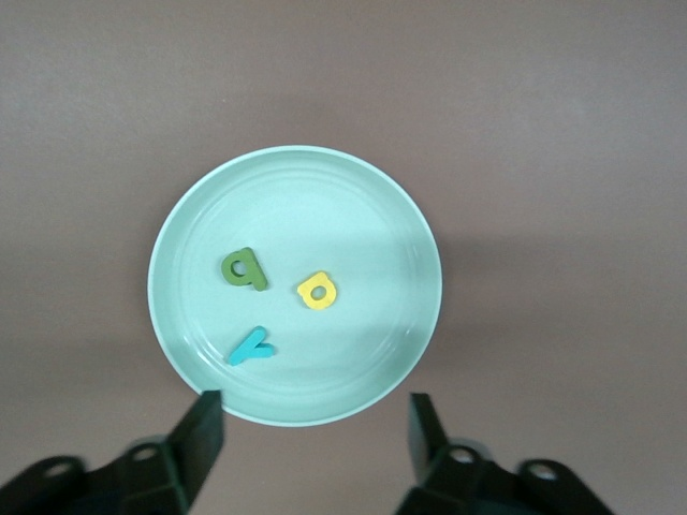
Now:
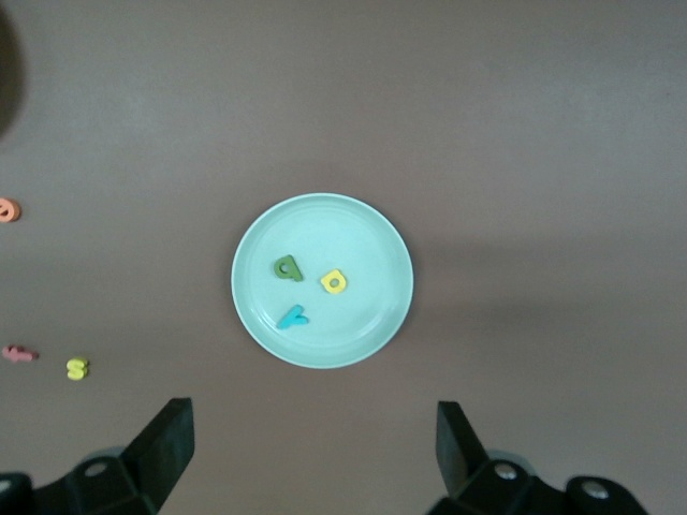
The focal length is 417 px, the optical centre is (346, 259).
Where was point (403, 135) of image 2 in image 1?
[430, 63]
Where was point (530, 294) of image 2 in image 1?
[599, 309]
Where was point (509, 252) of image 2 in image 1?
[574, 249]
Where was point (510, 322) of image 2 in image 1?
[569, 349]
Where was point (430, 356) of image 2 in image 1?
[457, 400]
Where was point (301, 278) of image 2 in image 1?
[265, 285]
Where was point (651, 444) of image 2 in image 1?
out of view
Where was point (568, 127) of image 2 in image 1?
[668, 64]
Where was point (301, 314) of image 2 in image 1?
[264, 342]
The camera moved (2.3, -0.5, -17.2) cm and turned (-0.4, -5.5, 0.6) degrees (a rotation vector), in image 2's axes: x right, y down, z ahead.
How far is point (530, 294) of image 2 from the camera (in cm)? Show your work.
Same point in image 1: (599, 309)
Lens distortion: small
With the camera's turn undone = (599, 309) rotated by (0.4, 5.5, -0.6) degrees = (658, 306)
Parallax in x = 658 - 530 = 128 px
Pixels from centre = 658 - 346 = 312 px
Depth = (focal length × move right - pixels from centre × move ahead) / parallax = (417 × 2.3 - 312 × (-17.2)) / 128 = (959.1 - (-5366.4)) / 128 = 6325.5 / 128 = 49.4 cm
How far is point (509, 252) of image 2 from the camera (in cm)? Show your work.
Same point in image 1: (574, 249)
Lens distortion: small
With the camera's turn undone = (574, 249) rotated by (0.4, 5.5, -0.6) degrees = (629, 243)
Parallax in x = 629 - 509 = 120 px
Pixels from centre = 629 - 346 = 283 px
Depth = (focal length × move right - pixels from centre × move ahead) / parallax = (417 × 2.3 - 283 × (-17.2)) / 120 = (959.1 - (-4867.6)) / 120 = 5826.7 / 120 = 48.6 cm
